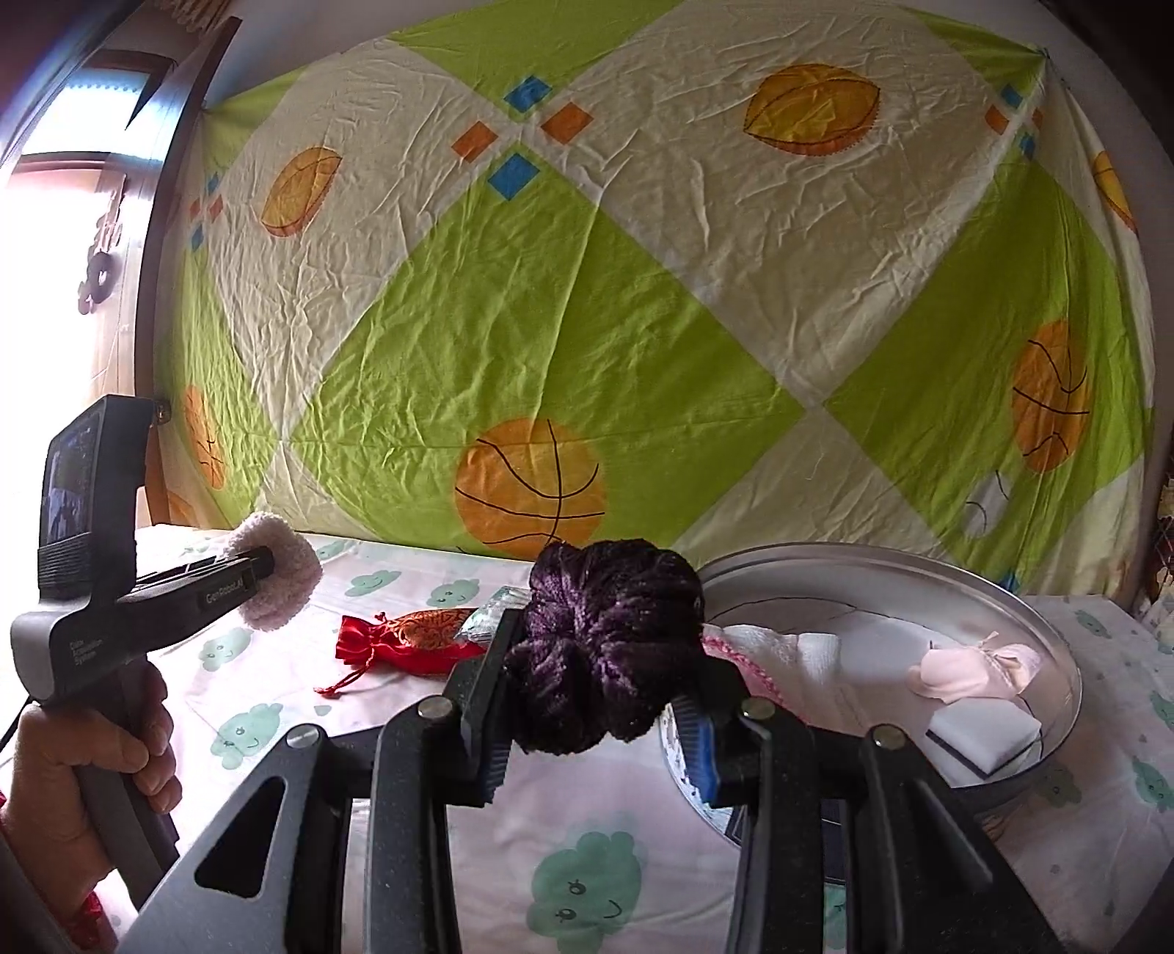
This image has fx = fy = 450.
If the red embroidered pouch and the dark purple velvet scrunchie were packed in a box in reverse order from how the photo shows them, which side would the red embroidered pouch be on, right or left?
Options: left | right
right
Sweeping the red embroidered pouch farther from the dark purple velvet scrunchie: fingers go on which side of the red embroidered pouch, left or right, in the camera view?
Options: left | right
right
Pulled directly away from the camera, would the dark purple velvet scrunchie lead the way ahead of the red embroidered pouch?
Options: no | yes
no
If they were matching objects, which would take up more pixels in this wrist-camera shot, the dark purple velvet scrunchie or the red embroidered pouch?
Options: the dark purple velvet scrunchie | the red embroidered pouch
the dark purple velvet scrunchie
